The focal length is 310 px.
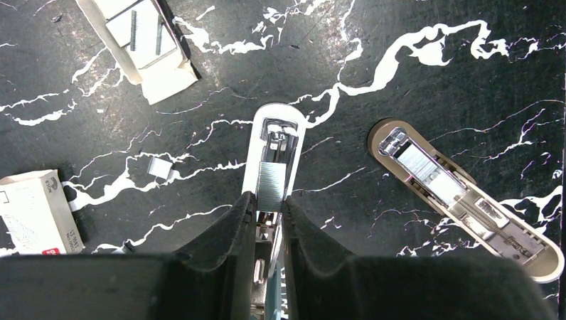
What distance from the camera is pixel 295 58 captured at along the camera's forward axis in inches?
6.63

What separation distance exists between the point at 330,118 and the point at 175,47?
9.2cm

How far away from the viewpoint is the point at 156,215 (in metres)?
0.191

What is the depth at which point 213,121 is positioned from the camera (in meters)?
0.175

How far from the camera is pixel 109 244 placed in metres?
0.195

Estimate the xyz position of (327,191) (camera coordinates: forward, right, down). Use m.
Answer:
(0.198, 0.028, 0.020)

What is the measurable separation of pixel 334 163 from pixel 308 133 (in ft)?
0.085

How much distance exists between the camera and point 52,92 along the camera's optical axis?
0.161 m

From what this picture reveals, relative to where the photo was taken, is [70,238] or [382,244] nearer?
[70,238]

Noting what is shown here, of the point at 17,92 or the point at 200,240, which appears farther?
the point at 17,92

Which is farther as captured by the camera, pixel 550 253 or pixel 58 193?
pixel 58 193

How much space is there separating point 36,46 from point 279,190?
14.5 cm

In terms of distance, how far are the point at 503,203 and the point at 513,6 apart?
125 mm

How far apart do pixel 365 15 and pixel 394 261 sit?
161 millimetres

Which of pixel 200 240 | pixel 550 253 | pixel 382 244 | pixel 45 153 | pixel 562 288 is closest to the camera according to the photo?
pixel 200 240

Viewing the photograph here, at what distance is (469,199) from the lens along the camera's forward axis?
179mm

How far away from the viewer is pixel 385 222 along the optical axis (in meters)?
0.210

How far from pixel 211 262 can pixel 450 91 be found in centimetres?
17.5

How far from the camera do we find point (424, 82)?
18.0cm

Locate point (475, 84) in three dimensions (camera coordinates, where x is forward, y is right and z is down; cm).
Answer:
(18.4, 11.3, -4.5)

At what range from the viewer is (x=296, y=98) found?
0.576 feet

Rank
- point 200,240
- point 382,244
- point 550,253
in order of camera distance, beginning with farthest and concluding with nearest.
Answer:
point 382,244 > point 550,253 > point 200,240

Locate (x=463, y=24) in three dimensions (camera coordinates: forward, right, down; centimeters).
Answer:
(17.1, 9.9, -7.5)
